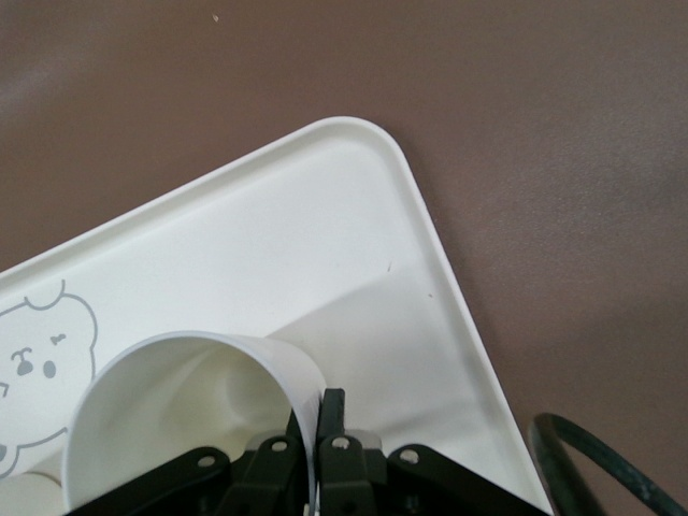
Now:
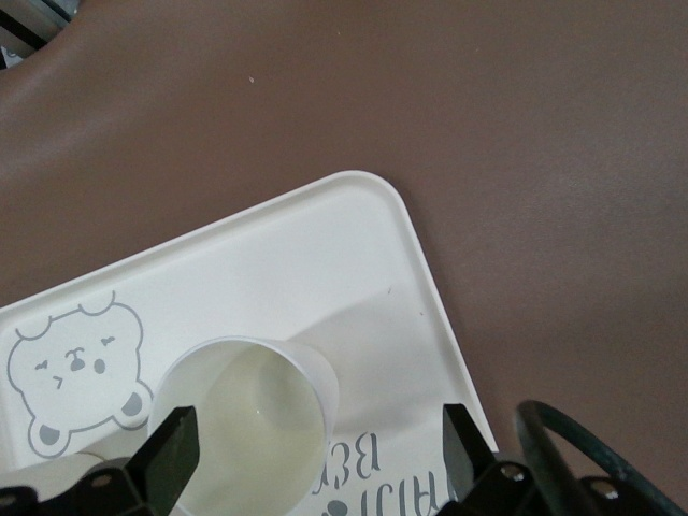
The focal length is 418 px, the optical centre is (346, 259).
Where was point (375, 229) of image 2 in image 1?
[370, 191]
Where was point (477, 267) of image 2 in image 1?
[501, 234]
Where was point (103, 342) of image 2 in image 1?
[53, 341]
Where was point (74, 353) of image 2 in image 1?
[21, 354]
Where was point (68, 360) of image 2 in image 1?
[14, 363]
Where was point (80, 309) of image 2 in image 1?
[26, 302]
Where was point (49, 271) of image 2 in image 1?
out of view
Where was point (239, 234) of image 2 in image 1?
[204, 206]
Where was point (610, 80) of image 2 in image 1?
out of view
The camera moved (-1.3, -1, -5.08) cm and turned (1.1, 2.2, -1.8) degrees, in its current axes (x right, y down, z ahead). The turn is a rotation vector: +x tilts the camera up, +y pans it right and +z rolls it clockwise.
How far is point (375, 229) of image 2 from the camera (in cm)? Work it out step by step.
In image 1: (370, 191)
Lens distortion: small
Without the rotation = (370, 191) rotated by (-1.1, -2.2, 1.8) degrees = (356, 200)
Parallax in y = 200 - 229 = -29 px
Pixels from centre = 200 - 259 = -59 px
Depth = (focal length * move down - pixels from centre * move ahead) / parallax = (418 * (-1) - (-59) * (-5.08)) / (-29) = (-418 - 299.72) / (-29) = -717.72 / (-29) = 24.7 cm
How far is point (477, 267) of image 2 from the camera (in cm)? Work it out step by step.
In image 1: (501, 234)
Lens distortion: small
Without the rotation = (501, 234) rotated by (-1.1, -2.2, 1.8) degrees = (483, 247)
Parallax in y = 247 - 267 = -20 px
Pixels from centre = 247 - 259 = -12 px
Depth = (focal length * move down - pixels from centre * move ahead) / parallax = (418 * (-1) - (-12) * (-5.08)) / (-20) = (-418 - 60.96) / (-20) = -478.96 / (-20) = 23.9 cm
